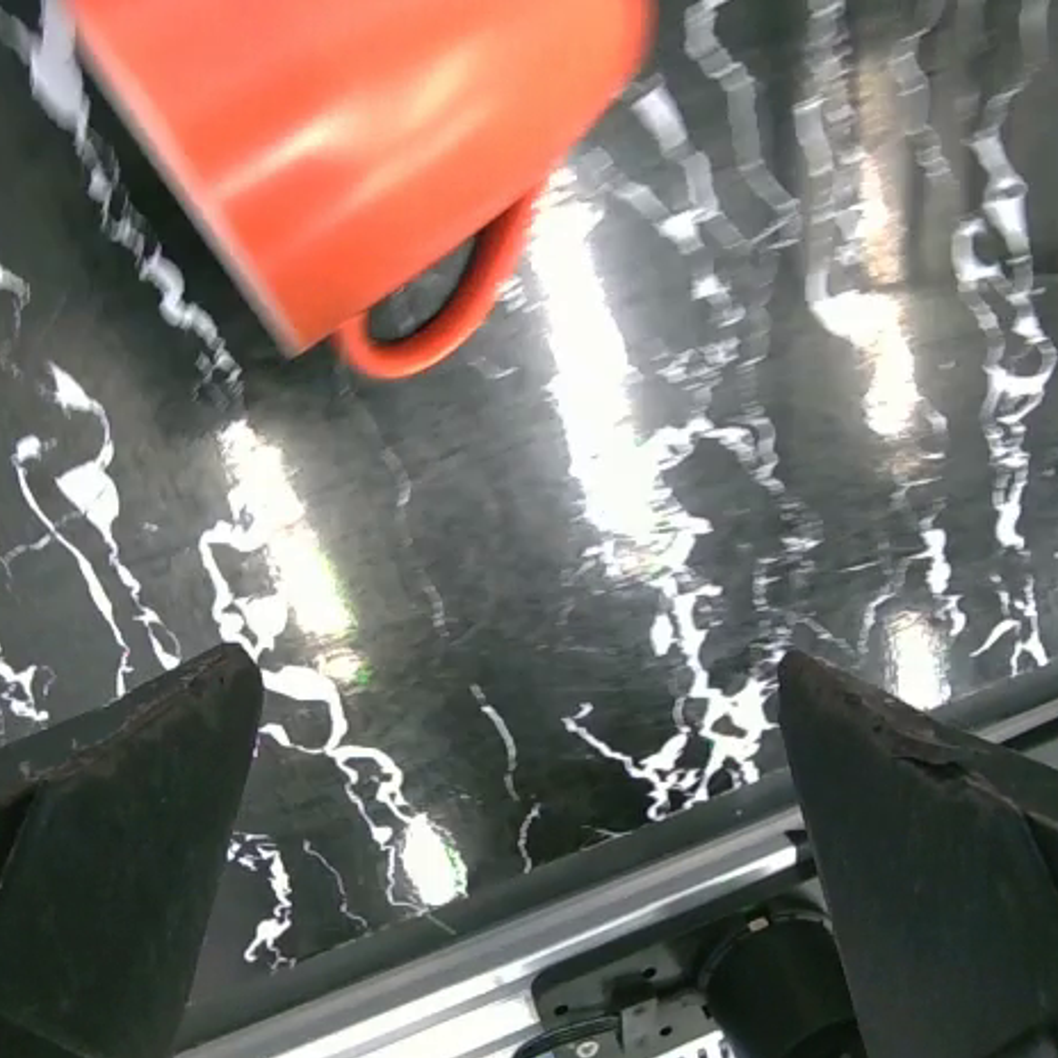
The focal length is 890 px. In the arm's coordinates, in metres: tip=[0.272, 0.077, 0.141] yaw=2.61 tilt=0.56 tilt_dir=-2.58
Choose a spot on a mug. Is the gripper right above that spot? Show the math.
Mug: pixel (336, 137)
Spot straight below the gripper: (405, 458)
Offset right in the picture ≈ -0.021 m
Offset up in the picture ≈ 0.084 m
Picture right, in the arm's axes = (cos(yaw), sin(yaw)) = (cos(2.61), sin(2.61)) = (-0.862, 0.507)
Picture up, in the arm's axes = (-sin(yaw), cos(yaw)) = (-0.507, -0.862)
Move = offset right · picture right + offset up · picture up = -0.021 · (-0.862, 0.507) + 0.084 · (-0.507, -0.862) = (-0.024, -0.083) m
Goal = tip + move = (0.272, 0.077) + (-0.024, -0.083) = (0.248, -0.006) m
Length of the move = √((-0.024)² + (-0.083)²) = 0.086 m
Lined up (within 0.02 m)? 0.086 ≥ 0.02, so no
